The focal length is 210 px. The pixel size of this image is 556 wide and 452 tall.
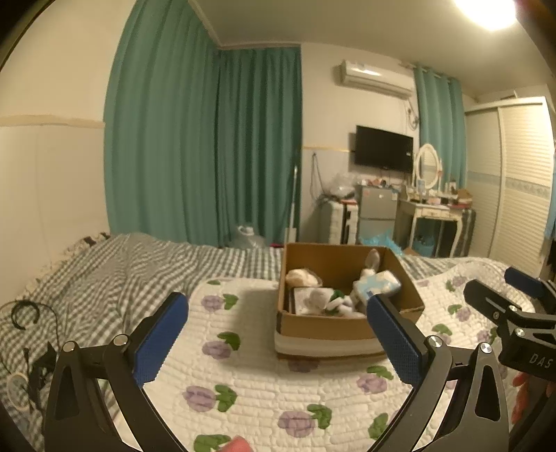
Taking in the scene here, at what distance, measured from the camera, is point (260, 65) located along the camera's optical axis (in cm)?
186.2

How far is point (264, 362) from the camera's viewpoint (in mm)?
238

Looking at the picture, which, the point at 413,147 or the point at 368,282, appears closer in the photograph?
the point at 368,282

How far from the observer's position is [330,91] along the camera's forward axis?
1.883 meters

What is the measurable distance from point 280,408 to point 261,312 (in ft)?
0.540

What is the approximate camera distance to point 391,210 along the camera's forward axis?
71.72 inches

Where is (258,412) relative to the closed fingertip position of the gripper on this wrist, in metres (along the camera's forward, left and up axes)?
(0.034, 0.018, -0.151)

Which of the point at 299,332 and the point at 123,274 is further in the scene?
the point at 123,274

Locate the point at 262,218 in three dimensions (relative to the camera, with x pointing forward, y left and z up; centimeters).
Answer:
(229.2, 14.4, 16.4)

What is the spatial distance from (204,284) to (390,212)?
1.929m

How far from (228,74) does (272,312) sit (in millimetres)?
2496

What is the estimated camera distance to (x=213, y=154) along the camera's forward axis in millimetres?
2014

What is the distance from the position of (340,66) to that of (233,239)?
220.8 centimetres

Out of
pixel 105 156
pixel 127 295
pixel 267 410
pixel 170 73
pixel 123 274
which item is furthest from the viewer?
pixel 170 73

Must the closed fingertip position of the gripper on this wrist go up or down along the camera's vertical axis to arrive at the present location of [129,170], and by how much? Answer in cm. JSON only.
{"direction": "up", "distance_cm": 33.8}

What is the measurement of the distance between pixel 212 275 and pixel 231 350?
7.12 inches

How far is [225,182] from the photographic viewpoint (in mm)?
2137

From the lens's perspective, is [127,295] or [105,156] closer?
[127,295]

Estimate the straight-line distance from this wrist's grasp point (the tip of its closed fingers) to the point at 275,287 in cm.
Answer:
25.4

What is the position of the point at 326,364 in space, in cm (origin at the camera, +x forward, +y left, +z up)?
(23.6, -6.6, -17.0)

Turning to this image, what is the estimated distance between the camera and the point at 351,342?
223 mm

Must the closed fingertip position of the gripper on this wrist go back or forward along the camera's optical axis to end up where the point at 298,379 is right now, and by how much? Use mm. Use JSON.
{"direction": "forward", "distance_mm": 82}

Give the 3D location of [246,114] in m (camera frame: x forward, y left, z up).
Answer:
(2.025, 0.312, 1.281)

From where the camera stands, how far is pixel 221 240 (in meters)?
2.237

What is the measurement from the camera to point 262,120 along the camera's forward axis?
2.033 metres

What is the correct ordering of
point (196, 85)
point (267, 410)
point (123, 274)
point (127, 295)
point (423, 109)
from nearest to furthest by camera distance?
point (267, 410) → point (127, 295) → point (123, 274) → point (196, 85) → point (423, 109)

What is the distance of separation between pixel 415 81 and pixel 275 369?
118.64 inches
